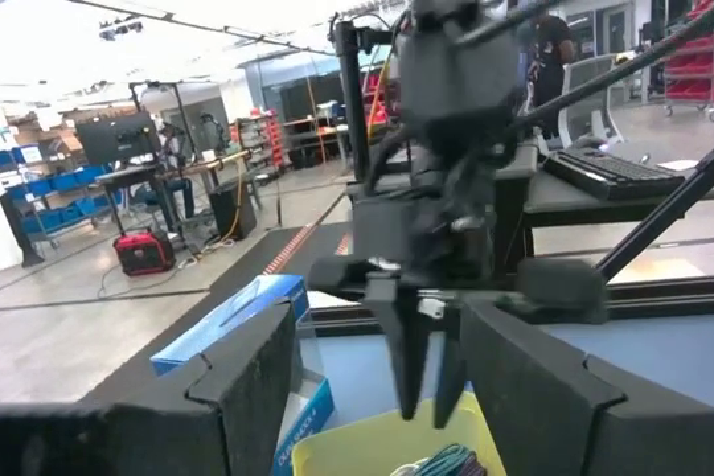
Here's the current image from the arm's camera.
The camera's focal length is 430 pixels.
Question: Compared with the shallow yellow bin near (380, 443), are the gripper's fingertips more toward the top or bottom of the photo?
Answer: top

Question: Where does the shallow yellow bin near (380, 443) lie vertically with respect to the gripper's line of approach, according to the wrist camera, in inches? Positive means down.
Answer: +12.2

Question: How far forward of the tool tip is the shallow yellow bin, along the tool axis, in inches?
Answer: 10.5

